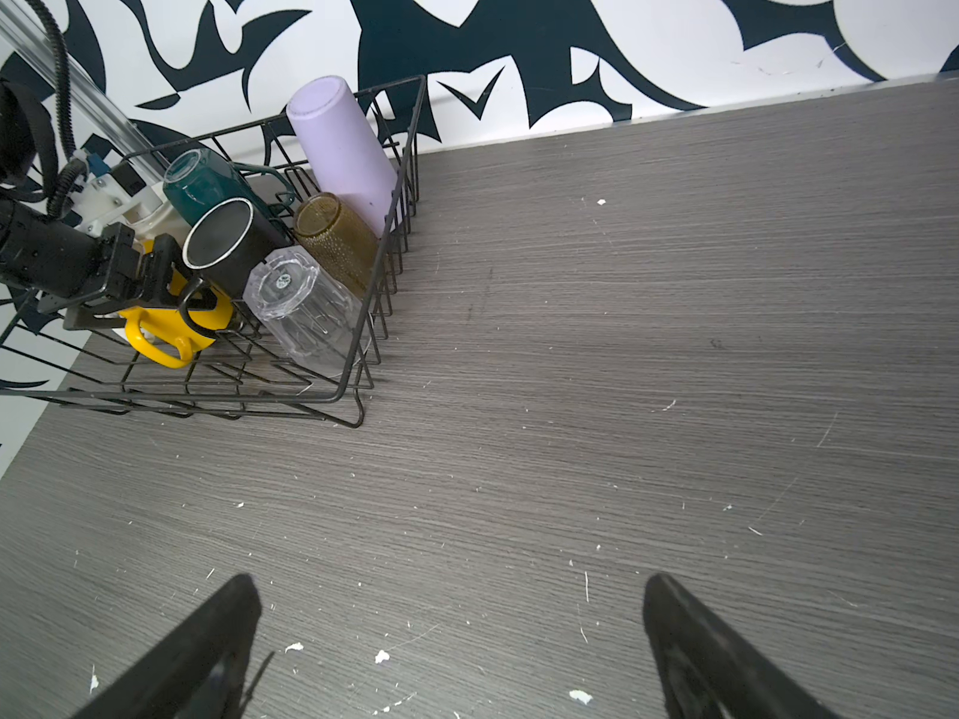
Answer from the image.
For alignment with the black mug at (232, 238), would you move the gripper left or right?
With respect to the fingers, the black mug at (232, 238) is located on the left.
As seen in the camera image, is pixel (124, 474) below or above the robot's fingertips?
In the camera image, pixel (124, 474) is above the robot's fingertips.
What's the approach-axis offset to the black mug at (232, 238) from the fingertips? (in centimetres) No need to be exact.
Depth-wise, along the approach, the black mug at (232, 238) lies in front of the fingers by 30 centimetres.
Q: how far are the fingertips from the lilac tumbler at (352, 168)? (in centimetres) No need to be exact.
The distance separating the lilac tumbler at (352, 168) from the fingertips is 38 centimetres.
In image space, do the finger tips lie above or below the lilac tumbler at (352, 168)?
In the image, the finger tips are below the lilac tumbler at (352, 168).
